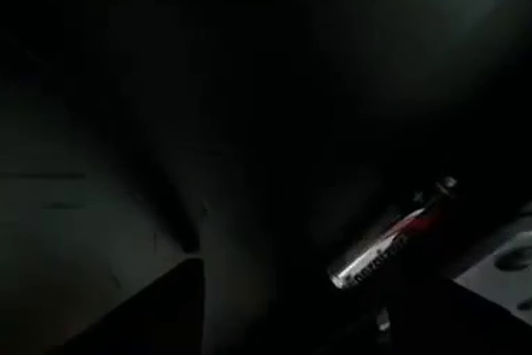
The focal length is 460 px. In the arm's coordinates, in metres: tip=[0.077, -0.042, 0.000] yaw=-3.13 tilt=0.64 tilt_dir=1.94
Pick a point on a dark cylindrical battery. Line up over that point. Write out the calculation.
Dark cylindrical battery: at (391, 245)
Where the gripper would land: (281, 235)
Gap right in the image ≈ 0.028 m
Gap up in the image ≈ -0.006 m
Image right, in the arm's axes = (cos(yaw), sin(yaw)) = (cos(-3.13), sin(-3.13)) = (-1.000, -0.012)
Image up, in the arm's axes = (-sin(yaw), cos(yaw)) = (0.012, -1.000)
Move = gap right × image right + gap up × image up = 0.028 × (-1.000, -0.012) + (-0.006) × (0.012, -1.000) = (-0.028, 0.006) m
Target = tip + move = (0.077, -0.042) + (-0.028, 0.006) = (0.049, -0.036) m
Length of the move = √((-0.028)² + 0.006²) = 0.029 m
Lined up already (within 0.02 m)? 0.029 ≥ 0.02, so no
